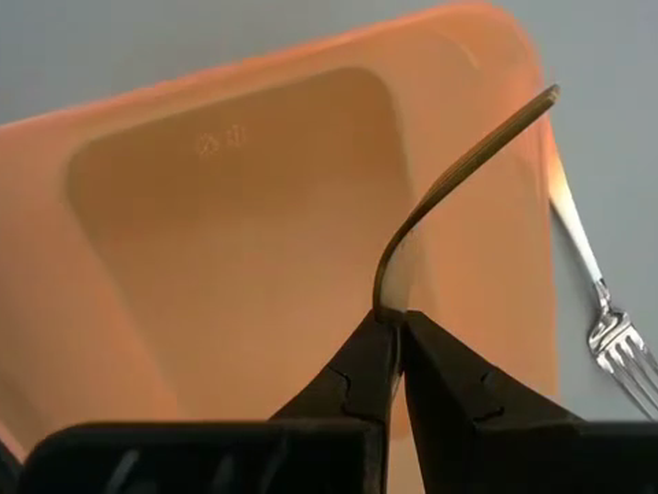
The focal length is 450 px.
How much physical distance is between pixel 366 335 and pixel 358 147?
0.081 metres

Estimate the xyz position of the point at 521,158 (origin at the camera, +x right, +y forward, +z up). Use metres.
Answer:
(0.074, 0.165, 0.034)

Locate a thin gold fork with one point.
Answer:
(479,153)

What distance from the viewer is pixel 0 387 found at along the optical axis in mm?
155

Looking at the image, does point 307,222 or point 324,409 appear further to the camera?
point 307,222

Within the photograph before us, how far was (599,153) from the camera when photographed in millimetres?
170

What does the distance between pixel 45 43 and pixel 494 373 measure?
0.135 metres

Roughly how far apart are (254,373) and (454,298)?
0.086 m

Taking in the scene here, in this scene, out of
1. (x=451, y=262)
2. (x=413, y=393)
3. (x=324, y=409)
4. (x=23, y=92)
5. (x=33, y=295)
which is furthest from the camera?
(x=451, y=262)

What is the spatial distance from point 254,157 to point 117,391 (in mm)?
98

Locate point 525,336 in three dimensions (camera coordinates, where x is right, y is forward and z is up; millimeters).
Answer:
(90, 196, -41)

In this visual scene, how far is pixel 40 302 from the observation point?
0.485 ft

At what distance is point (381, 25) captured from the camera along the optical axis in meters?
0.136

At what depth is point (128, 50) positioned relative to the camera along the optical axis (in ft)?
0.411

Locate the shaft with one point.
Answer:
(388, 305)

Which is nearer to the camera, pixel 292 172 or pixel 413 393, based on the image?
pixel 413 393

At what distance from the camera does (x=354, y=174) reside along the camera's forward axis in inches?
6.06

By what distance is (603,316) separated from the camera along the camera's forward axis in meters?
0.202

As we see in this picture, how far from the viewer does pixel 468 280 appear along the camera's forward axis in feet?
0.590

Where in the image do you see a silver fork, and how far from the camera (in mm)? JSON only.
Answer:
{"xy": [605, 301], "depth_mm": 199}
